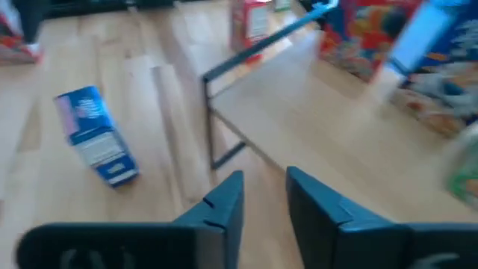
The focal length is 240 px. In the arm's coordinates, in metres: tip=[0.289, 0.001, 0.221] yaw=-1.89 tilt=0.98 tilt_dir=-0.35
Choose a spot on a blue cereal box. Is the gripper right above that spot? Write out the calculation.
Blue cereal box: at (92, 133)
Where the gripper would land: (244, 259)
Gap right in the image ≈ -0.160 m
Gap up in the image ≈ 0.097 m
Image right, in the arm's axes = (cos(yaw), sin(yaw)) = (cos(-1.89), sin(-1.89)) = (-0.314, -0.949)
Image up, in the arm's axes = (-sin(yaw), cos(yaw)) = (0.949, -0.314)
Move = gap right × image right + gap up × image up = -0.160 × (-0.314, -0.949) + 0.097 × (0.949, -0.314) = (0.142, 0.121) m
New position = tip + move = (0.289, 0.001) + (0.142, 0.121) = (0.431, 0.122) m
Distance to move = √(0.142² + 0.121²) = 0.187 m
Lined up (within 0.02 m)? 0.187 ≥ 0.02, so no
